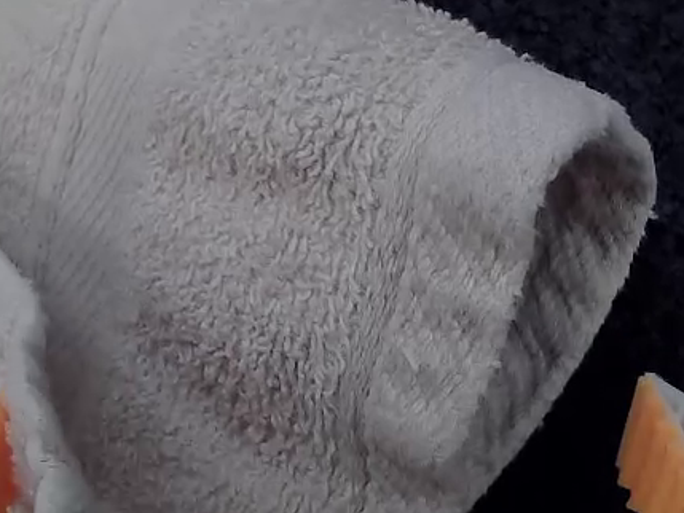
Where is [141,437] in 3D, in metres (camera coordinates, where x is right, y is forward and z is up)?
(-0.029, 0.124, -0.026)

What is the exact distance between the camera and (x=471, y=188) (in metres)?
0.103

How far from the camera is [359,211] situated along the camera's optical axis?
0.111 m

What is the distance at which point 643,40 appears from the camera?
13.4 centimetres

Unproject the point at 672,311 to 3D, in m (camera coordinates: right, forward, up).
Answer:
(0.049, 0.123, -0.008)

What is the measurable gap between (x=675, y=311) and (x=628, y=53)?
0.141 feet

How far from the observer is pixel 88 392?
127 mm

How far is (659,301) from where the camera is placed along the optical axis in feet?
0.408

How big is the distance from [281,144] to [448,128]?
0.92 inches

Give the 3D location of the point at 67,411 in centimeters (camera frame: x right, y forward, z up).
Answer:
(-4.2, 12.7, -2.4)

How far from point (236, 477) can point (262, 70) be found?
0.184ft

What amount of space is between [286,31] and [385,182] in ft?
0.091

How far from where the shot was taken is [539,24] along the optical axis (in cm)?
14.0

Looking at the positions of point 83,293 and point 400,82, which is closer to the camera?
point 400,82

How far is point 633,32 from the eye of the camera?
134 mm

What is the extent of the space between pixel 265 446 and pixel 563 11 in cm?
8.5

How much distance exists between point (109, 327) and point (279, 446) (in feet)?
0.106

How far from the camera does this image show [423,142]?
10.7cm

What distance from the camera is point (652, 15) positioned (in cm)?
13.4
